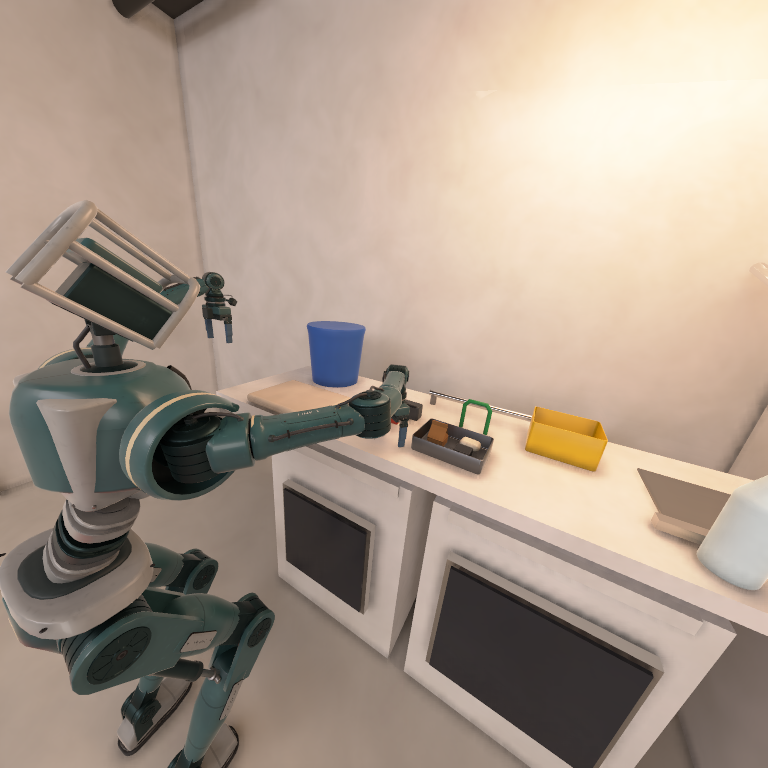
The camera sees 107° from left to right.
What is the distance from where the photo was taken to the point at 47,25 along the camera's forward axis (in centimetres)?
150.4

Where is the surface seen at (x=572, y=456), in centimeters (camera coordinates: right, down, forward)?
(58.3, 22.4, 87.1)

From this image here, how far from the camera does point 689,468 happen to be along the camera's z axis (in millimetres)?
923

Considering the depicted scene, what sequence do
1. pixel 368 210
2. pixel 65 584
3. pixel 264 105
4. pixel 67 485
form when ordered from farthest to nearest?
pixel 264 105 → pixel 368 210 → pixel 65 584 → pixel 67 485

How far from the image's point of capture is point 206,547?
1.504 metres

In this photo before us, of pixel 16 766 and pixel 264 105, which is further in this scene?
pixel 264 105

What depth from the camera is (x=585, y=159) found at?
1.095 metres

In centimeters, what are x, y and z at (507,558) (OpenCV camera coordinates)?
(32.7, 46.2, 74.6)

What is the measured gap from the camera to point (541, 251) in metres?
1.236

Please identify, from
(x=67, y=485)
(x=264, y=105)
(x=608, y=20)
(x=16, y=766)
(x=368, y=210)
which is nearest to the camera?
(x=67, y=485)

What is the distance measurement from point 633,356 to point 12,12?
3.394 metres

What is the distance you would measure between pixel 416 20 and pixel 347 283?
1.172 meters

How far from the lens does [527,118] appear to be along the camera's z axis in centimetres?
114.8

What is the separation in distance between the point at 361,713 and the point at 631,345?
1715 millimetres

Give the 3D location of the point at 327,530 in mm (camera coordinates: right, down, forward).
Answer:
(-205, 531, 1020)

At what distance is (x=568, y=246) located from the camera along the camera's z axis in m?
1.186

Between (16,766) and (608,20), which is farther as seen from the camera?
(608,20)

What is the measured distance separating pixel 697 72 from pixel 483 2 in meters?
0.833

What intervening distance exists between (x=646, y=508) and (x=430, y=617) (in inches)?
28.69

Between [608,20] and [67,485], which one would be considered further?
[608,20]

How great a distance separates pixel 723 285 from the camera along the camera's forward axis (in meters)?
1.001

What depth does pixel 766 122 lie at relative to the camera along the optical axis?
0.874 metres

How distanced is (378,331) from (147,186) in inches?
78.23
